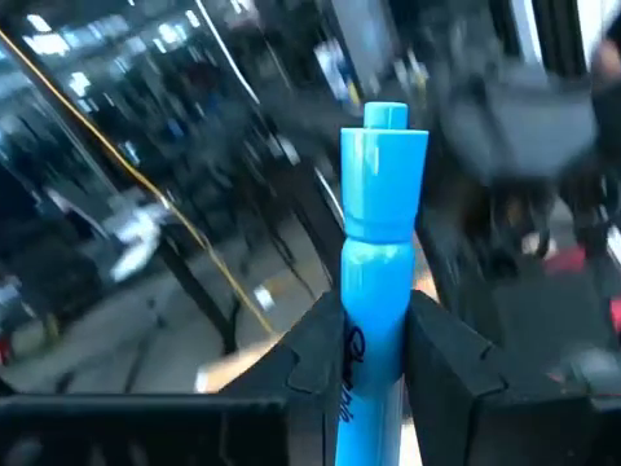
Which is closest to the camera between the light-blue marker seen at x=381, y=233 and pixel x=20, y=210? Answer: The nearer one is the light-blue marker seen at x=381, y=233.
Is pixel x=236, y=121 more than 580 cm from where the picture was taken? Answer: no
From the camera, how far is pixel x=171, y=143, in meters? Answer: I'd estimate 3.116 m.
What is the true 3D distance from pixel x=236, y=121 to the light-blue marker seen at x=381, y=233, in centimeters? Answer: I get 310.5 cm.
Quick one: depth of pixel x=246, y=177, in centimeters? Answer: Its depth is about 313.2 cm.
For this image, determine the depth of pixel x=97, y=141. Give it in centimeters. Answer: Approximately 310.7 cm.
